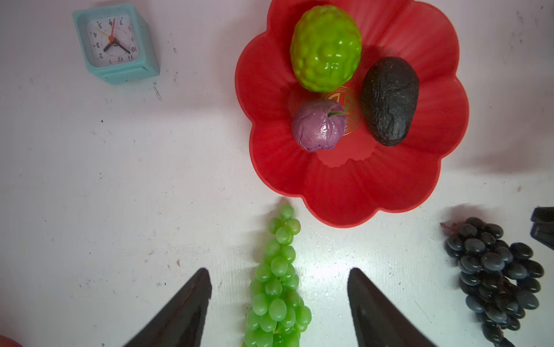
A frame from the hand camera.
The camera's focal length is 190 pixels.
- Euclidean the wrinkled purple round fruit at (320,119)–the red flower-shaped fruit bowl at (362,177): 9.9 cm.
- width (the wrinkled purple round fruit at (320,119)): 5.7 cm.
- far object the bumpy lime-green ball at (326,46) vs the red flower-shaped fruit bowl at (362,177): The red flower-shaped fruit bowl.
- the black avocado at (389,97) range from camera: 20.5 cm.
